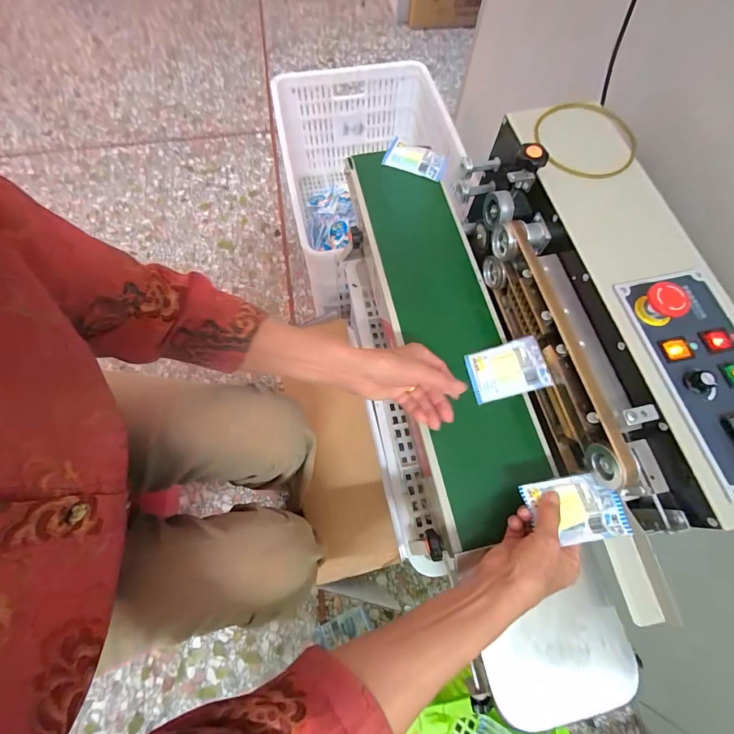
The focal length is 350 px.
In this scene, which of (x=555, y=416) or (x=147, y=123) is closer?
(x=555, y=416)

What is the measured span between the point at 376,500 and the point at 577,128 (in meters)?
0.608

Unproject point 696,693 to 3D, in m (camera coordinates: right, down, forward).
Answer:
(0.523, 0.516, 0.558)

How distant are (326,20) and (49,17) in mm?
1105

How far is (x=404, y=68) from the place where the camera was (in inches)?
36.24

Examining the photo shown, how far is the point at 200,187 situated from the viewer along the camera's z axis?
1165mm

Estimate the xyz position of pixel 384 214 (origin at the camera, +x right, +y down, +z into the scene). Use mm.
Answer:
(33, -281, 649)

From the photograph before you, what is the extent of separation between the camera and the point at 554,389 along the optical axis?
43.0 centimetres

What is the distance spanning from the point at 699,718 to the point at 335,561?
633 mm

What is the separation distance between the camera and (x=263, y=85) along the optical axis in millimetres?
1309

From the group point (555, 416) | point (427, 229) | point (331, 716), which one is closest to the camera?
point (331, 716)

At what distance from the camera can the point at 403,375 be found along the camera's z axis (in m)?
0.368

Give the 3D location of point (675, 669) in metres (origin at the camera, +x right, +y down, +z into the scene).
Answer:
(0.515, 0.505, 0.588)

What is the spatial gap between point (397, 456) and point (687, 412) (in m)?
0.367

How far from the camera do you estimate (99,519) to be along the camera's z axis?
0.263 m

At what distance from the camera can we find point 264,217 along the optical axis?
112.9cm

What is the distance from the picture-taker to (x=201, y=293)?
34.9 centimetres

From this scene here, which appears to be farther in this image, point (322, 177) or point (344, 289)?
point (322, 177)

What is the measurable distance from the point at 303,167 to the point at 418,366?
104.6 centimetres

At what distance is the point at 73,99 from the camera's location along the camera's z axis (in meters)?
1.298

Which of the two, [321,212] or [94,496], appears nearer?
[94,496]

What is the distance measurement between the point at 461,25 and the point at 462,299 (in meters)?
1.527

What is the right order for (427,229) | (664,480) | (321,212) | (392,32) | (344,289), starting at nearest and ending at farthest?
(664,480), (427,229), (344,289), (321,212), (392,32)
